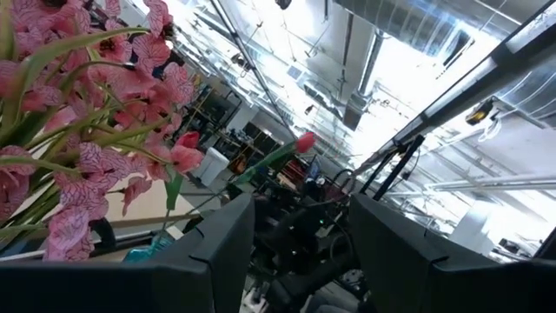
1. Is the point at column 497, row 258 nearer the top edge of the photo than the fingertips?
No
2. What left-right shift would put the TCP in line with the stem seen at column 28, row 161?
Left: 144 millimeters
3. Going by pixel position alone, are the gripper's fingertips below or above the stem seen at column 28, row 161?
Below
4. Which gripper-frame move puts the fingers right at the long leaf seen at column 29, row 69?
Left: 139 millimeters; up: 50 millimeters; forward: 54 millimeters
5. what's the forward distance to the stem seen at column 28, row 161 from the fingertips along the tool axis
Around 41 millimeters
